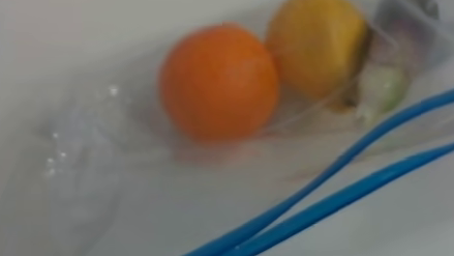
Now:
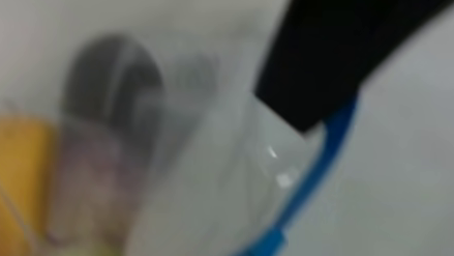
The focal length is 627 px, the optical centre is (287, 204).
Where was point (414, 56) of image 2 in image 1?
out of view
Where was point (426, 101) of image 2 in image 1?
out of view
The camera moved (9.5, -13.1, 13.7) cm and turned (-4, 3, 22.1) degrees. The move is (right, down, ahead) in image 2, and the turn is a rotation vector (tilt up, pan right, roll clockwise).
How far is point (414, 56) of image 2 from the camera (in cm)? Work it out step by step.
In image 1: out of view, so can't triangulate
Estimated depth ≈ 31.6 cm
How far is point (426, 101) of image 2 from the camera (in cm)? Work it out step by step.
In image 1: out of view, so can't triangulate
Estimated depth ≈ 30.7 cm
